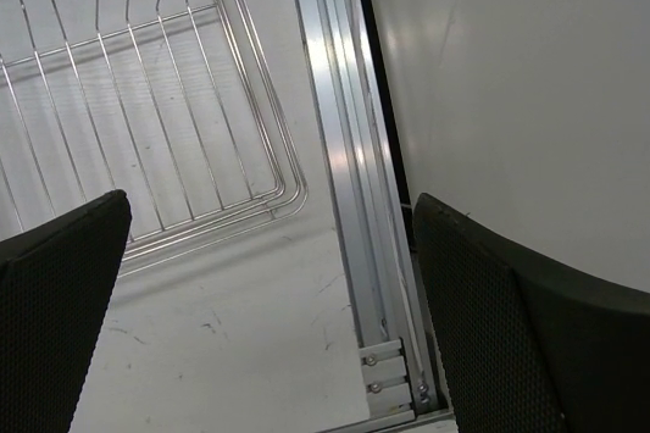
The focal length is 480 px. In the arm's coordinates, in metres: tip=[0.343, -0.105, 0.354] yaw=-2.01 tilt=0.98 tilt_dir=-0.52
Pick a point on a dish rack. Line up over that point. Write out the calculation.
Dish rack: at (83, 59)
Where the gripper would land: (245, 192)
Gap right in the image ≈ -0.163 m
Gap up in the image ≈ 0.131 m
Image right, in the arm's axes = (cos(yaw), sin(yaw)) = (cos(-2.01), sin(-2.01)) = (-0.425, -0.905)
Image up, in the arm's axes = (-sin(yaw), cos(yaw)) = (0.905, -0.425)
Move = gap right × image right + gap up × image up = -0.163 × (-0.425, -0.905) + 0.131 × (0.905, -0.425) = (0.188, 0.092) m
Target = tip + move = (0.343, -0.105) + (0.188, 0.092) = (0.531, -0.013) m
Distance to move = √(0.188² + 0.092²) = 0.209 m
Already lined up (within 0.02 m)? 0.209 ≥ 0.02, so no
